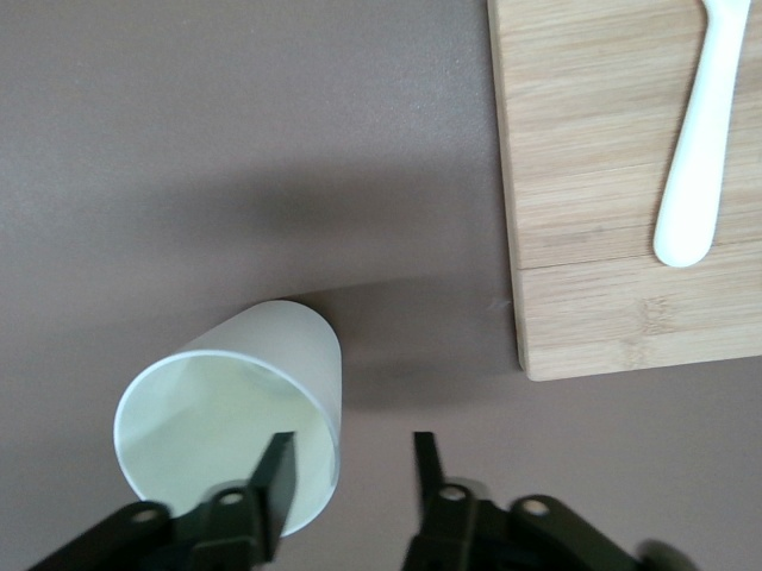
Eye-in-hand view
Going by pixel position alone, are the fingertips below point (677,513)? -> No
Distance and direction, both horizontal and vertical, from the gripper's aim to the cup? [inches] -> Left 2.7 inches; up 0.0 inches
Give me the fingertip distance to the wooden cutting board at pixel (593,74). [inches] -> Approx. 6.7 inches
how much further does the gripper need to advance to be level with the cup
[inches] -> Approx. 1.2 inches
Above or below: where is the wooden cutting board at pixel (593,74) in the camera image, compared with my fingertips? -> Above
